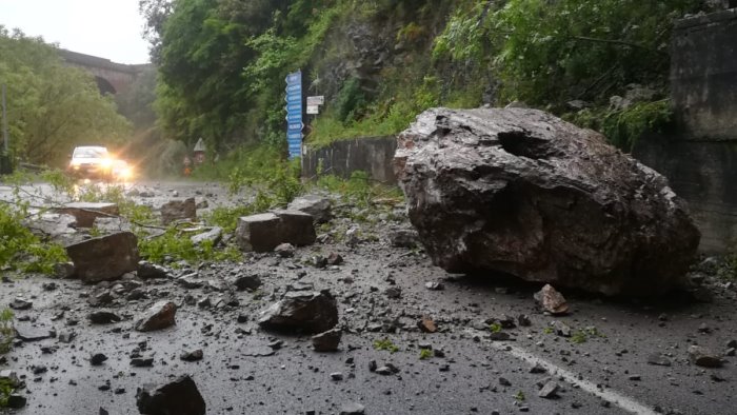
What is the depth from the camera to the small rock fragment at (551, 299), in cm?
530.1
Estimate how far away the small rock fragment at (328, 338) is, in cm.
443.8
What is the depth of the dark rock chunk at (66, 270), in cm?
670.3
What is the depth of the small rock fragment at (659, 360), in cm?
423.2
